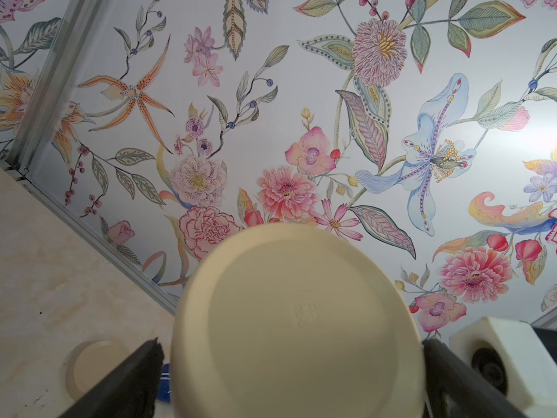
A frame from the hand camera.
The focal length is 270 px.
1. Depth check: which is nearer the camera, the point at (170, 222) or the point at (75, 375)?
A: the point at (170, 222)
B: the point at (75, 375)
B
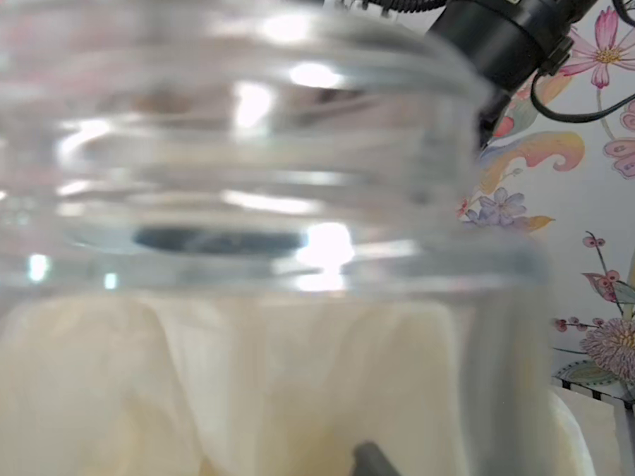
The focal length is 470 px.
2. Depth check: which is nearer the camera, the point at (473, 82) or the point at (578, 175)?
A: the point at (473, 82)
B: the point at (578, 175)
A
